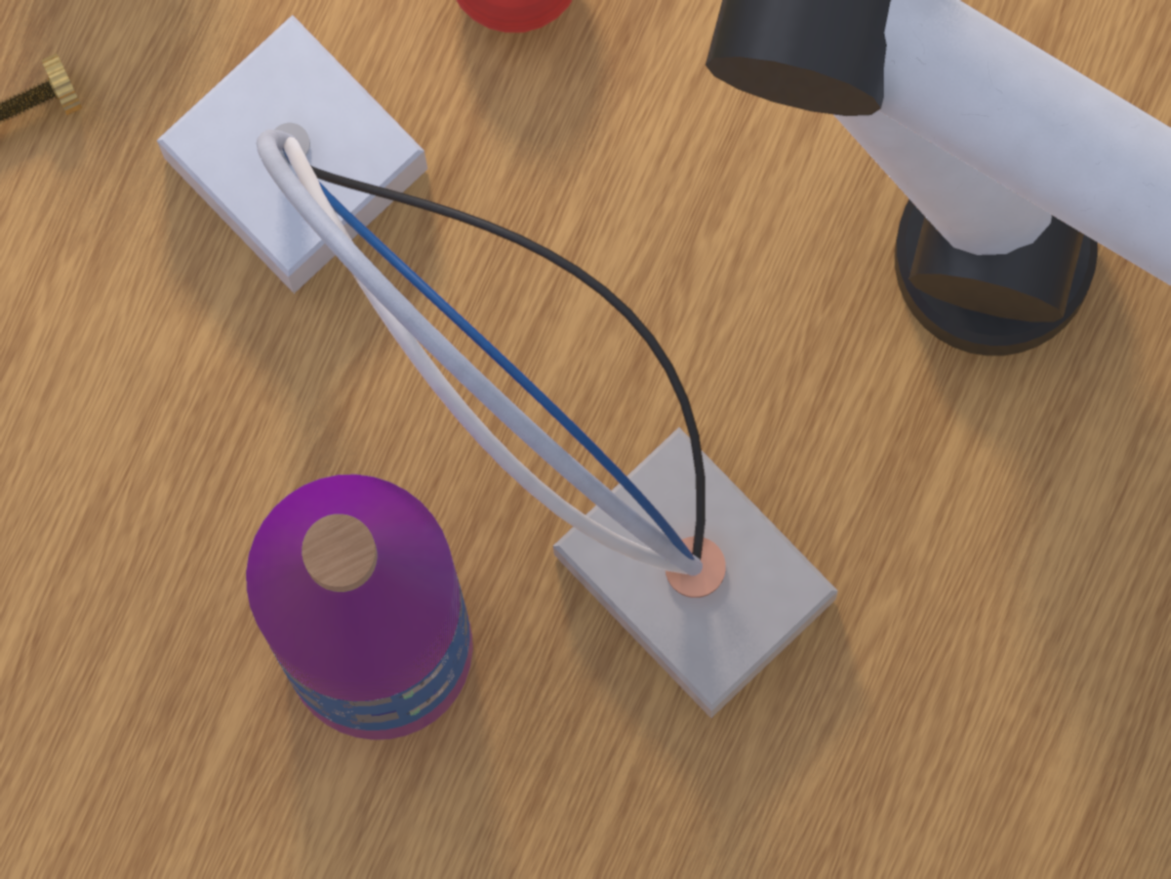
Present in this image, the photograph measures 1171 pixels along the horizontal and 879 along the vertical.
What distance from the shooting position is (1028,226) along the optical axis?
2382 millimetres

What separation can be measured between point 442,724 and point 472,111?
29.1cm

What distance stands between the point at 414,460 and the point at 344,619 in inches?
11.55

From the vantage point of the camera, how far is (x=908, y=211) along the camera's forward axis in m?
2.501

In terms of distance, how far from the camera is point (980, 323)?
249.1cm

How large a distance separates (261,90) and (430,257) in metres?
0.114

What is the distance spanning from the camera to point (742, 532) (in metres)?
2.479

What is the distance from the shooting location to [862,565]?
8.230 ft

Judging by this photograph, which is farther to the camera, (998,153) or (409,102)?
(409,102)

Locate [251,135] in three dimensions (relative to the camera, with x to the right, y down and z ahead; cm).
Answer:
(-15.5, -14.1, 250.2)

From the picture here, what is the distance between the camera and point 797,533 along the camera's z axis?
8.239 feet

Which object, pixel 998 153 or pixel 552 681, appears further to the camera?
pixel 552 681

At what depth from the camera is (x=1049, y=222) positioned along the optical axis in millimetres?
2402

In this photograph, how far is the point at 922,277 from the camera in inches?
95.28

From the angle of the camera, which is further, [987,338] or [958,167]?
[987,338]

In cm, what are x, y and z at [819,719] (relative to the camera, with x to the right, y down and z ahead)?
(10.8, 13.0, 249.7)

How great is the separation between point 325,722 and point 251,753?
40 mm
